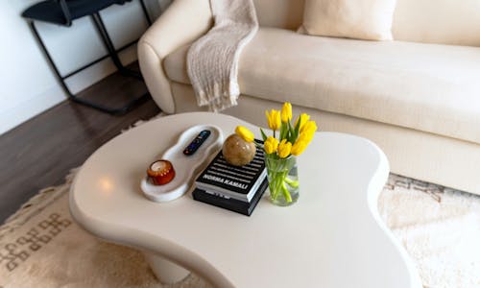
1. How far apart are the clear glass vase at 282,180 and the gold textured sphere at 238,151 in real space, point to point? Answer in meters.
0.188
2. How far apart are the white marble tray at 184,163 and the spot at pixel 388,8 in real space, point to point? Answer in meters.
1.327
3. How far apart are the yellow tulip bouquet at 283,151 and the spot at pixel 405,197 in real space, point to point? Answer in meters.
0.997
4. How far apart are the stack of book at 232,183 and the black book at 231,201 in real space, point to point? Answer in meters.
0.056
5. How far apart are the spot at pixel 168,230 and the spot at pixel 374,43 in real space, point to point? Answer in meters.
1.459
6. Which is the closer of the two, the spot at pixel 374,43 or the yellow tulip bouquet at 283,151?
yellow tulip bouquet at 283,151
